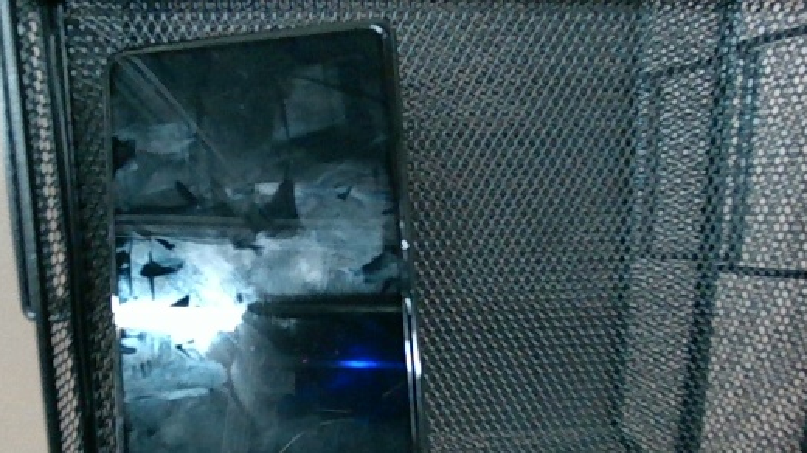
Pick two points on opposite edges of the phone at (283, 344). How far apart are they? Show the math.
True size: about 6.9 cm
Edge pixels: (119, 352), (415, 339)
Size in the image = sqrt((415 - 119)^2 + (352 - 339)^2) = 296 px
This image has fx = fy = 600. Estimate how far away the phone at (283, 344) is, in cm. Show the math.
Depth = focal length * true size / size in the image = 600 * 6.9 / 296 = 14.0 cm
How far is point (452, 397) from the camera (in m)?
0.31
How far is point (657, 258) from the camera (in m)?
0.30
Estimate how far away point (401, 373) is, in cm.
13.6
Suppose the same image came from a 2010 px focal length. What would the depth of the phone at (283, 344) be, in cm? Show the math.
Depth = focal length * true size / size in the image = 2010 * 6.9 / 296 = 46.9 cm
